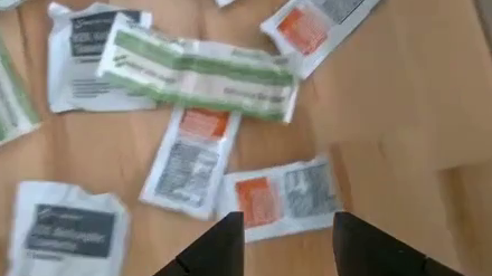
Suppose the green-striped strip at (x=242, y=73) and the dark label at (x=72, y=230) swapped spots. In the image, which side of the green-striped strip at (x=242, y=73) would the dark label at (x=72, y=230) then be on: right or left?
right
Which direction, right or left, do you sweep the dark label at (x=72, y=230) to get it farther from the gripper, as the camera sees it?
left
